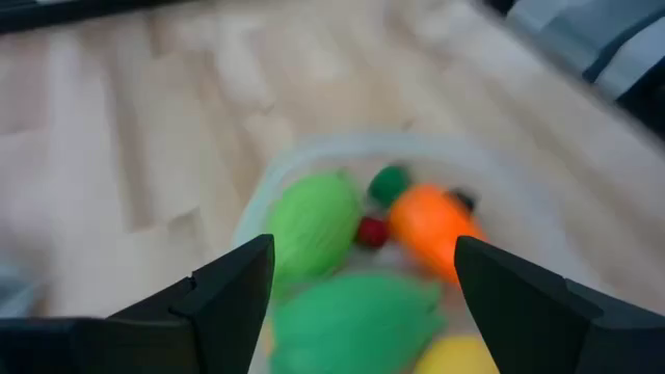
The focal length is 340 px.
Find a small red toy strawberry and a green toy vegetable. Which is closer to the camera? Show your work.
Small red toy strawberry: pixel (372, 228), depth: about 21.8 cm
Green toy vegetable: pixel (356, 327), depth: about 15.7 cm
Comparison: 15.7 < 21.8
Closer: green toy vegetable
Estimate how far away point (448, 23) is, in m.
0.434
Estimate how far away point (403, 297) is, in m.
0.171
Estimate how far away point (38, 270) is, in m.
0.228
